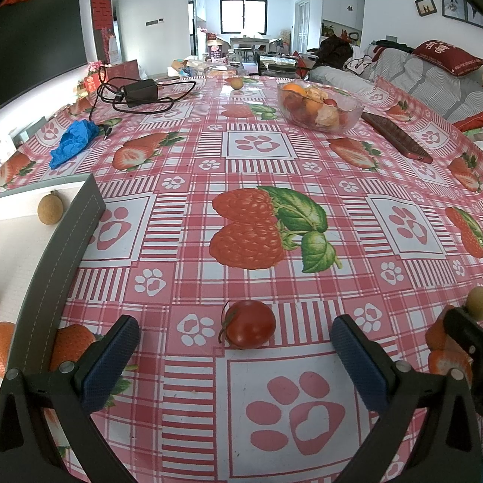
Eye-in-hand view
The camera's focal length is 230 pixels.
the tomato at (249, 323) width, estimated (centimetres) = 2.3
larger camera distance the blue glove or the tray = blue glove
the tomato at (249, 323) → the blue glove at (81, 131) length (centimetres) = 33.7
